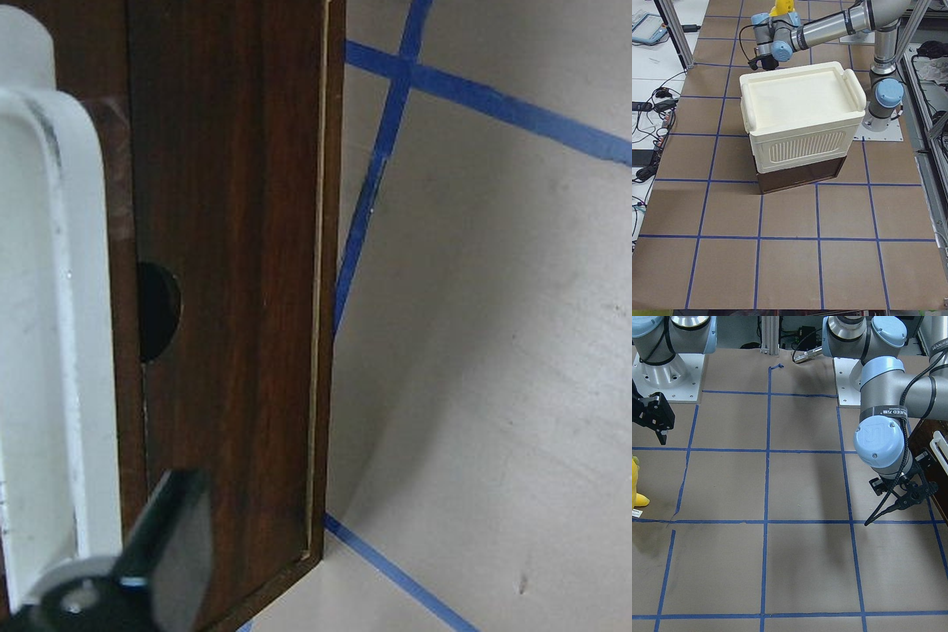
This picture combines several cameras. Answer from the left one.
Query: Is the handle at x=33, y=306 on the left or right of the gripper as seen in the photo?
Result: Left
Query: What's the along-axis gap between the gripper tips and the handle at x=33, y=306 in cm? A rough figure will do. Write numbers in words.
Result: Six centimetres
